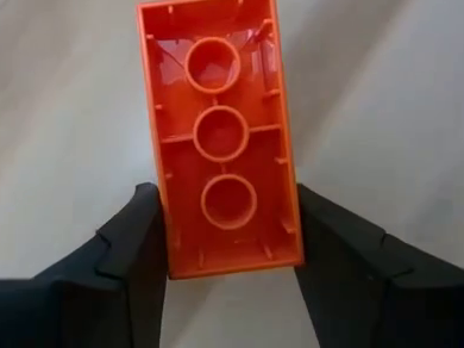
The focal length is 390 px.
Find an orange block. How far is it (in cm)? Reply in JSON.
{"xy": [208, 36], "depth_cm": 9.5}
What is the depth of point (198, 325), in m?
0.131
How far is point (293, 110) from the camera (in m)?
0.136
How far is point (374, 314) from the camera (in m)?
0.062
